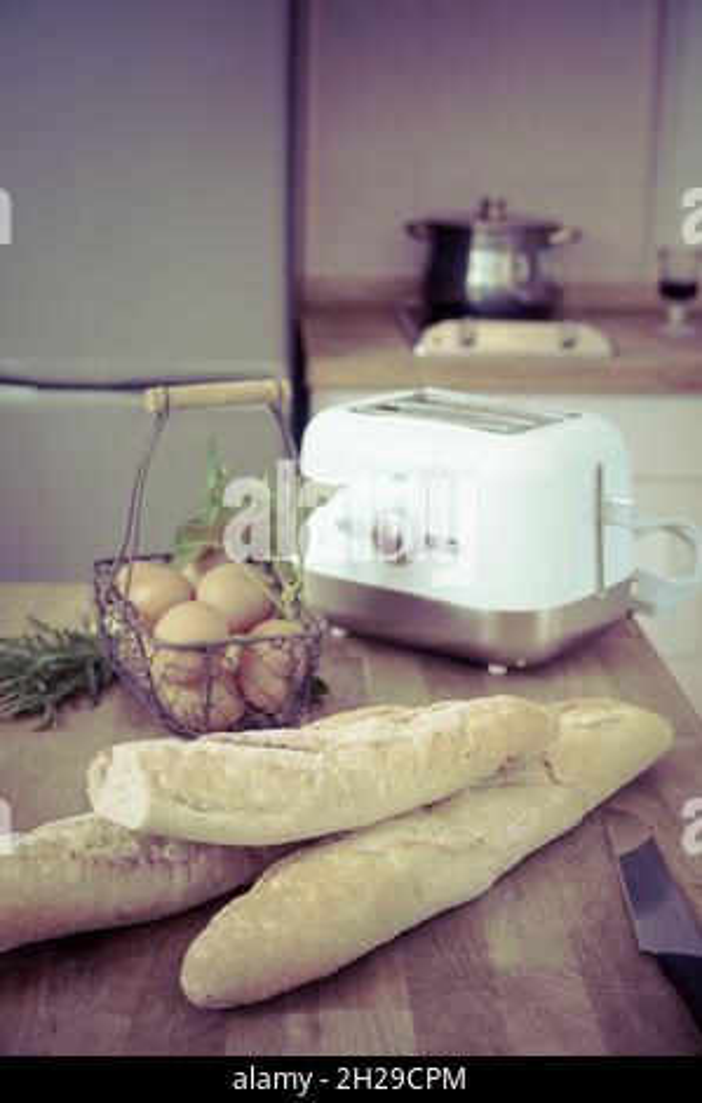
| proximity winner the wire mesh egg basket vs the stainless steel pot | wire mesh egg basket |
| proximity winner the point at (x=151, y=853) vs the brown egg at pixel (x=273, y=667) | point at (x=151, y=853) |
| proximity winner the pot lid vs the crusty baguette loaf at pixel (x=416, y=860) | crusty baguette loaf |
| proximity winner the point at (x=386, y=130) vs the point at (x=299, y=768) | point at (x=299, y=768) |
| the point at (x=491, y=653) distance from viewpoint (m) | 1.72 |
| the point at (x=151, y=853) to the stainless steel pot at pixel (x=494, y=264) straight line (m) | 1.69 |
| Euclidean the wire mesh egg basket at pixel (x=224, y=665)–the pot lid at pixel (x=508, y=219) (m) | 1.51 |
